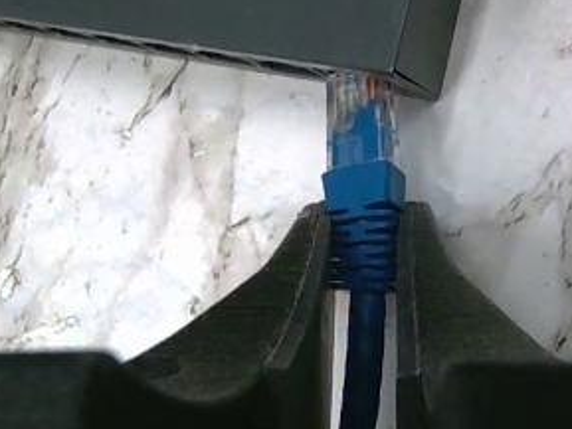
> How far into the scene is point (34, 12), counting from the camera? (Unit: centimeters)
about 18 centimeters
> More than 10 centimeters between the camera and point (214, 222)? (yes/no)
yes
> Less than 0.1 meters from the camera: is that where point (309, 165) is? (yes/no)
no
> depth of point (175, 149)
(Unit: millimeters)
about 185 millimeters
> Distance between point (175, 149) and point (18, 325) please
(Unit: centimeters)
about 6 centimeters
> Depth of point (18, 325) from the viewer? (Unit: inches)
about 8 inches
